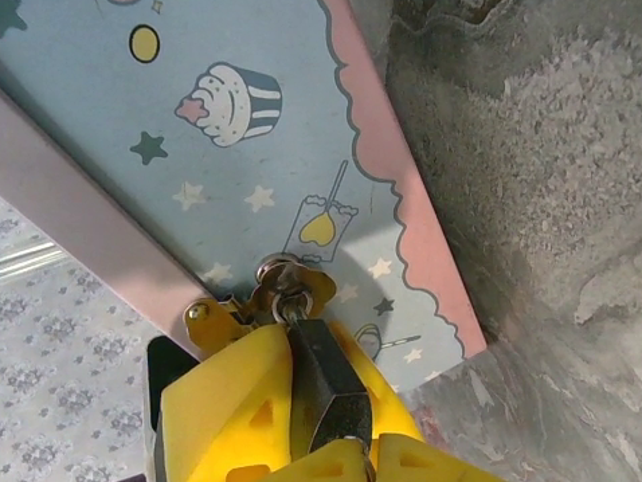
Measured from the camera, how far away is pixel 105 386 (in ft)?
2.610

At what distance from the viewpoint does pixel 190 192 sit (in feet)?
0.383

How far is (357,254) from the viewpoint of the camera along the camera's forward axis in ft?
0.456

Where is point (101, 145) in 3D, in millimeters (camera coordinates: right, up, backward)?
(-43, 19, -107)

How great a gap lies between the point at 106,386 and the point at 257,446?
2.541 feet

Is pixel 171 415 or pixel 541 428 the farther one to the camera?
pixel 541 428

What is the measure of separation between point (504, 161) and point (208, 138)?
0.236 feet

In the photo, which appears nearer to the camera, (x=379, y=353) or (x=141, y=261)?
(x=141, y=261)

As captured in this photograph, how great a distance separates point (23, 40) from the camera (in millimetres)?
94

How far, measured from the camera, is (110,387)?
794mm

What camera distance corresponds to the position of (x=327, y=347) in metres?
0.108

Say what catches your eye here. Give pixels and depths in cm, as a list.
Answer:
- tiny dark padlock [321,381]: 10.0 cm
- pale blue cartoon tin [160,120]: 10.7 cm

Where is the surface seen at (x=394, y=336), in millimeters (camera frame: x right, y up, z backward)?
(23, -30, -163)

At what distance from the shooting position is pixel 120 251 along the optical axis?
119 millimetres

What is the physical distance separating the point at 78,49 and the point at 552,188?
9.7 cm

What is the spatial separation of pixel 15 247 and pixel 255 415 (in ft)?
2.825

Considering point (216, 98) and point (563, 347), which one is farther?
point (563, 347)

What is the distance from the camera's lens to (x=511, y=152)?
0.410 ft
